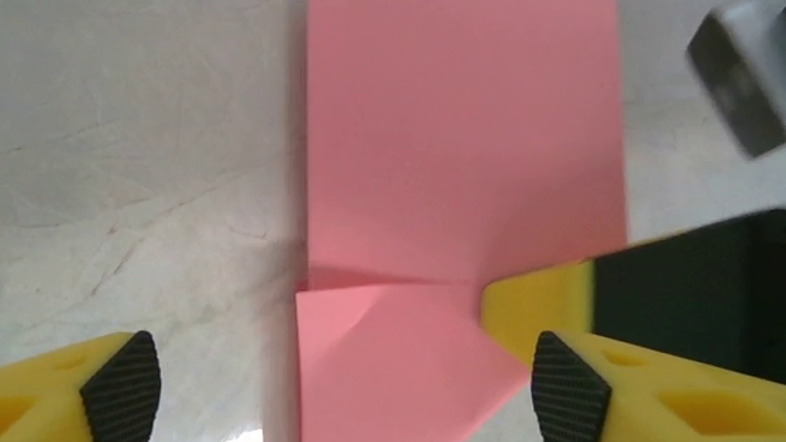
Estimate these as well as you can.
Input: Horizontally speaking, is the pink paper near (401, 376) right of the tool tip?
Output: Yep
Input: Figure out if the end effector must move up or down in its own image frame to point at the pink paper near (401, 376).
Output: Down
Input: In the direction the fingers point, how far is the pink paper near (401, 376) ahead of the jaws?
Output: ~59 millimeters
